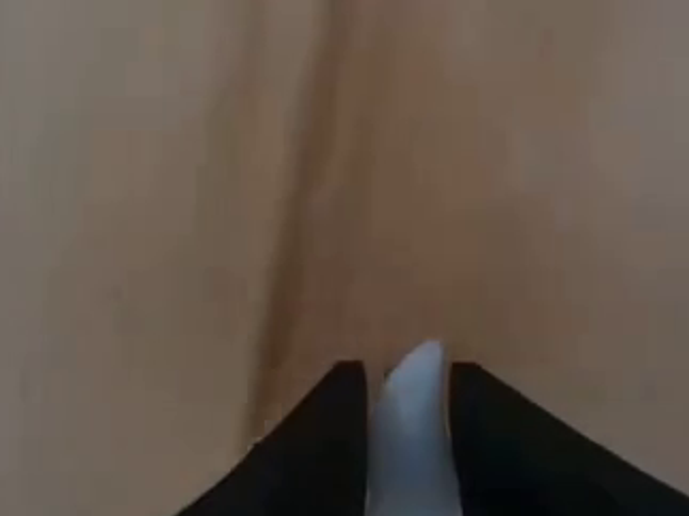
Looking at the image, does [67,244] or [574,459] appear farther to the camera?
[67,244]

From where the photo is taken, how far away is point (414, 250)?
0.363 feet

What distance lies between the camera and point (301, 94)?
107 millimetres

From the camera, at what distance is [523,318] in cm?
11.2

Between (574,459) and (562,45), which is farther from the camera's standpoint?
(562,45)

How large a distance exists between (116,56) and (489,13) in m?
0.057

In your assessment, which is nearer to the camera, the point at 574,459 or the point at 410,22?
the point at 574,459

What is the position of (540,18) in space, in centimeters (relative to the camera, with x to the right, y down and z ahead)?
(3.0, -3.6, 10.5)

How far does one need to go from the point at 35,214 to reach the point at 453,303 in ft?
0.223

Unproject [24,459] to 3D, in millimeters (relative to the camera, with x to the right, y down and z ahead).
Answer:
(-54, 34, 116)

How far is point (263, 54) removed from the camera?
0.106 meters

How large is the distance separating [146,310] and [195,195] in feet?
0.067

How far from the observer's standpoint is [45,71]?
106 mm

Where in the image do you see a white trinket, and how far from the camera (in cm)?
(408, 455), 10.5 cm

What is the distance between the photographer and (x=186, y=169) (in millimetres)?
108

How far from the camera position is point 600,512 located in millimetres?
61

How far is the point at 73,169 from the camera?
10.8 cm
